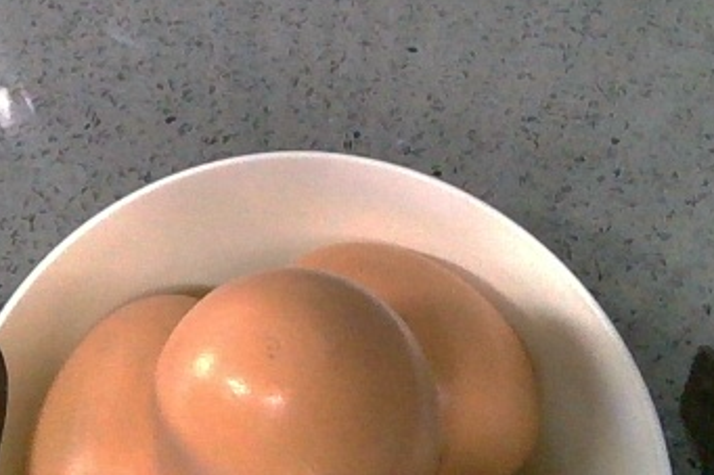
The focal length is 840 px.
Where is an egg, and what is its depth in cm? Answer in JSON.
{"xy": [298, 425], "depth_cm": 10.3}
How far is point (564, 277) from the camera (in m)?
0.15
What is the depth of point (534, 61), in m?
0.24
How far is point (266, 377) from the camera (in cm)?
10.3
